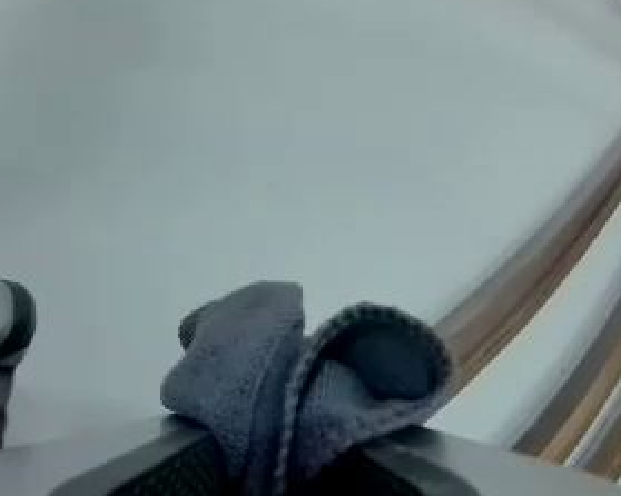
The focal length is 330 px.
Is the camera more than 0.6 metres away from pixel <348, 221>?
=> no
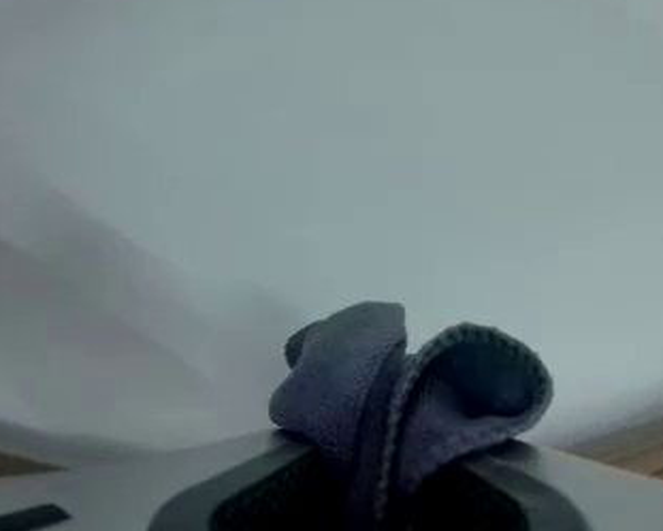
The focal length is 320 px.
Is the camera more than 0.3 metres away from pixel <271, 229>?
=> no
